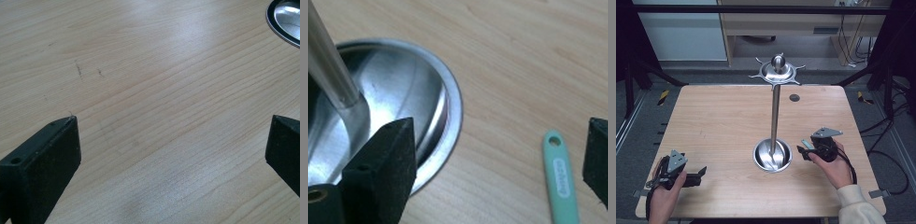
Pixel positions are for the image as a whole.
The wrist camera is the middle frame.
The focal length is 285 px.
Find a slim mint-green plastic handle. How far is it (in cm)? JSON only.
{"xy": [563, 197], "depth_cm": 15.9}
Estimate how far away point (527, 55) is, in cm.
22.8
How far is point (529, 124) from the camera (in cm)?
19.3
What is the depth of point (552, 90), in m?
0.208
